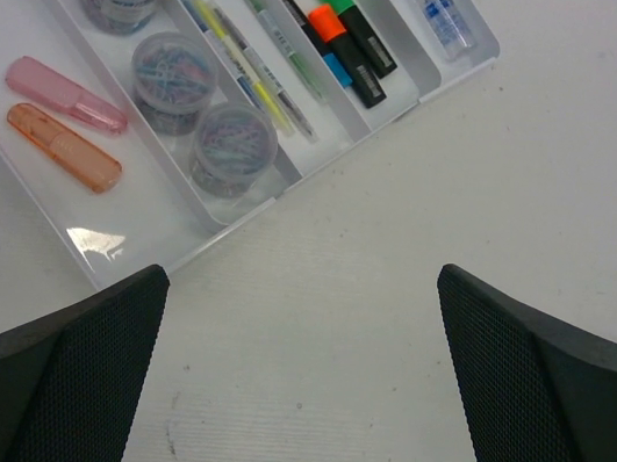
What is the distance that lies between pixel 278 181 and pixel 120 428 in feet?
0.925

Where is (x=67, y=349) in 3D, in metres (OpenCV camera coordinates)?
(-0.050, 0.024, 0.095)

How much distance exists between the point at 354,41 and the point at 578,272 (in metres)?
0.346

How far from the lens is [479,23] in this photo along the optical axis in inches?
18.15

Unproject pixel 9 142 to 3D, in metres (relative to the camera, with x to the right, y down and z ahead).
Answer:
(-0.213, -0.064, 0.325)

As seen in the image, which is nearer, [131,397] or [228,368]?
[131,397]

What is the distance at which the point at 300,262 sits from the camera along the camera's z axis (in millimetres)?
384

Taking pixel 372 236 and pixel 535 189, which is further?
pixel 535 189

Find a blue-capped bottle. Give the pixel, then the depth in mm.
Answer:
(437,8), 471 mm

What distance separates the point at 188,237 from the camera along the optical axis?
0.354 m

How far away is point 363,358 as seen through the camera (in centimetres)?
38.6

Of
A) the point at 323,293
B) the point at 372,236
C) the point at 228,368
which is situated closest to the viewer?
the point at 228,368

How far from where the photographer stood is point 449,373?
41.1 centimetres

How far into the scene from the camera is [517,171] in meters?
0.487

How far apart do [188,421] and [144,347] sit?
227mm

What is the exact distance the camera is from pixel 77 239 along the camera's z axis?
32.9 cm

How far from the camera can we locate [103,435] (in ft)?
0.361

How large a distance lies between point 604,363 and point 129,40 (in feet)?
1.299
